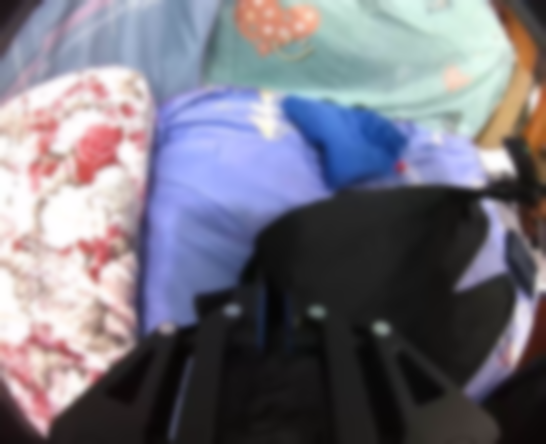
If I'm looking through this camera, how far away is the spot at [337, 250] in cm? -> 14.7cm.
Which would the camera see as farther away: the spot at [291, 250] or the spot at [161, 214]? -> The spot at [161, 214].
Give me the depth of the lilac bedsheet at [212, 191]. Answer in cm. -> 25.5cm.
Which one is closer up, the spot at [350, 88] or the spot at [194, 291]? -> The spot at [194, 291].
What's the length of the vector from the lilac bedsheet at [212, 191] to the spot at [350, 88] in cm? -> 35.0cm.
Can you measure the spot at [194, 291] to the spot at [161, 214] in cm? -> 10.4cm.
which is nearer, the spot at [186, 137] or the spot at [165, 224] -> The spot at [165, 224].
